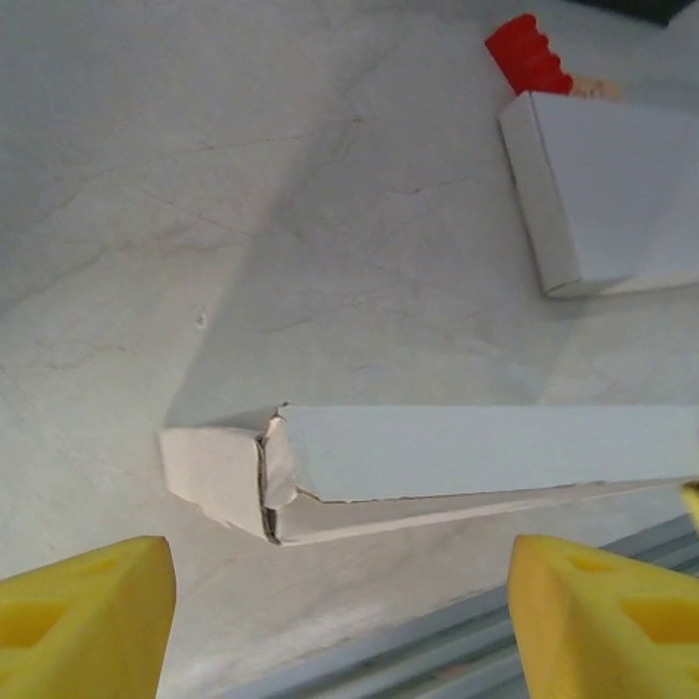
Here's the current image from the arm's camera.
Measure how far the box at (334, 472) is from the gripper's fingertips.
Estimated at 4.4 centimetres.
